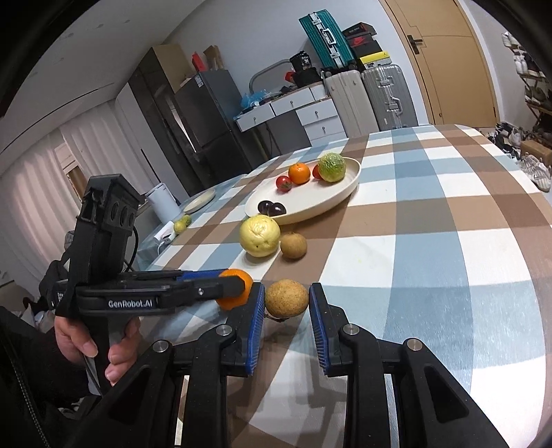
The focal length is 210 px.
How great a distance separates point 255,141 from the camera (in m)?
2.263

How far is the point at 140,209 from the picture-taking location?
1196mm

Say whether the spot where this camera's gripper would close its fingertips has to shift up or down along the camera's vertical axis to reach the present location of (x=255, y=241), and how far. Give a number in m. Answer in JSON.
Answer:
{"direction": "up", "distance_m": 0.033}

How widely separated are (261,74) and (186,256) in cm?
243.2

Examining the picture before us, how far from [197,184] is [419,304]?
10.360 feet

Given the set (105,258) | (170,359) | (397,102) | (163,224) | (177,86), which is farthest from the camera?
(177,86)

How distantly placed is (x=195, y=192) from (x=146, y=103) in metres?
1.659

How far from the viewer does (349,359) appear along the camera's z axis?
6.9cm

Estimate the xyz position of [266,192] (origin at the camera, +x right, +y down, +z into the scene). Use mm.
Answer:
(-36, -89, 401)

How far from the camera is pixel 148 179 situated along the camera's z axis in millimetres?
3067

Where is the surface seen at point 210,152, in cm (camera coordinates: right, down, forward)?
(-91.1, -104.3, 230.0)

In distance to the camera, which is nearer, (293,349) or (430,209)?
(293,349)

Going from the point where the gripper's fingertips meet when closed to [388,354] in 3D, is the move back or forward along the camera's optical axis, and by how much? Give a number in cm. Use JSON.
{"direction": "back", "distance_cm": 6.3}

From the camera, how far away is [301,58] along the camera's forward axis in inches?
52.61

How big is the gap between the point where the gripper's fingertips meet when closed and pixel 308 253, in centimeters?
10.3

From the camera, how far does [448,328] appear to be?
9.9 centimetres

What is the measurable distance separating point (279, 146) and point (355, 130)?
109.4 cm

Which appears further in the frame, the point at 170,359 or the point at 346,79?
the point at 346,79

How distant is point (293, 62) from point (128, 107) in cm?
273.1

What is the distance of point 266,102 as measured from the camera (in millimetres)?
1780

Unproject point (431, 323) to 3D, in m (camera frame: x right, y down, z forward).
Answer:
(0.099, 0.058, 0.110)

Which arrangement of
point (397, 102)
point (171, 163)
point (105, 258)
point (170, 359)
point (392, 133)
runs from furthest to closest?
point (171, 163), point (397, 102), point (392, 133), point (105, 258), point (170, 359)

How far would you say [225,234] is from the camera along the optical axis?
14.34 inches

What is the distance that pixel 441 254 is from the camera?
0.482ft

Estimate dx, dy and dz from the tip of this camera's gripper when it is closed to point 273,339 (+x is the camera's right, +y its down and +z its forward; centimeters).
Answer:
(-1.1, 4.6, 2.8)

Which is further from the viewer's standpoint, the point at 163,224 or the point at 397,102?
the point at 397,102

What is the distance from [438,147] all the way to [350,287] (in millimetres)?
357
